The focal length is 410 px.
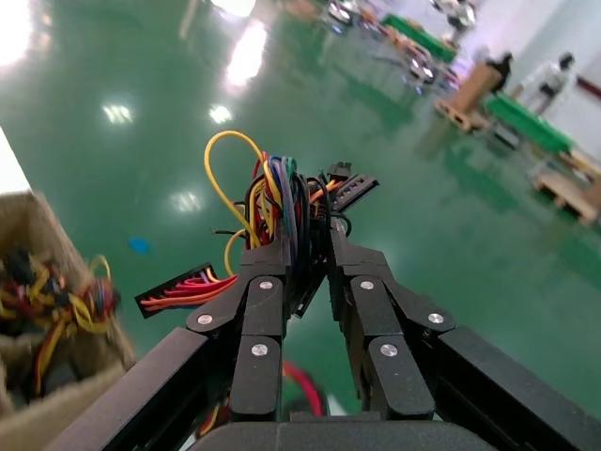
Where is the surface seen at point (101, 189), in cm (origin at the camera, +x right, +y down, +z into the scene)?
(-94.1, -17.1, 189.4)

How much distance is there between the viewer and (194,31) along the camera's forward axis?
13.080ft

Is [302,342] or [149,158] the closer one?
[302,342]

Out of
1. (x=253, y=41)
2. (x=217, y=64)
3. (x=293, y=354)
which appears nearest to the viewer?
(x=293, y=354)

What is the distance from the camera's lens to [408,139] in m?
4.48

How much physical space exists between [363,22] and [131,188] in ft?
24.69

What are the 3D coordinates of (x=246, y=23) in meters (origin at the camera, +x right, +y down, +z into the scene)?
(-0.664, -2.456, 4.979)

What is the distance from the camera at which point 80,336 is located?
412mm

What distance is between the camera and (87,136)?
83.43 inches

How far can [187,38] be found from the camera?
3.77 meters

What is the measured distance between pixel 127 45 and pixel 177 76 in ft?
1.50

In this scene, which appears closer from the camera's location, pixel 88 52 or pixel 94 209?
pixel 94 209

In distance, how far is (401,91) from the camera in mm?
5956

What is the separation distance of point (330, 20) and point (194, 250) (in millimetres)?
6961

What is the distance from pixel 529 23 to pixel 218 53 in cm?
520.3

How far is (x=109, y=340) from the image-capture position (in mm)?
404

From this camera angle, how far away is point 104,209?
5.951 ft

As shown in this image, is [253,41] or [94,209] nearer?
[94,209]

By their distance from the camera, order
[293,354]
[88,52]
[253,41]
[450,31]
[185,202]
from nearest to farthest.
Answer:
[293,354], [185,202], [88,52], [253,41], [450,31]

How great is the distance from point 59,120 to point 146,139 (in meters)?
0.46

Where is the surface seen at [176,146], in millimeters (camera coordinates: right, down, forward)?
(-749, -476, 2431)

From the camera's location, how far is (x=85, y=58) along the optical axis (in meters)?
2.67

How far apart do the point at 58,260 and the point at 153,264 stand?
1328 mm
